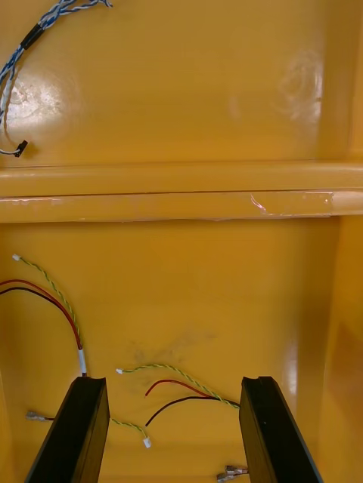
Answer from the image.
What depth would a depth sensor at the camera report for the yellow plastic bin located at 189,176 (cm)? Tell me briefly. 17.1 centimetres, roughly.
